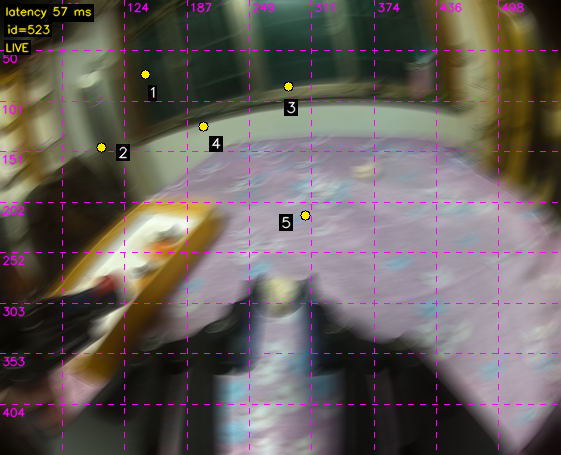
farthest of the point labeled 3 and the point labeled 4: the point labeled 4
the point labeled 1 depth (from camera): 130.9 cm
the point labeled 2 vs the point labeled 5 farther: the point labeled 2
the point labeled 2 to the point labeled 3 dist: 152.7 cm
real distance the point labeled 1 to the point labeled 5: 214.2 cm
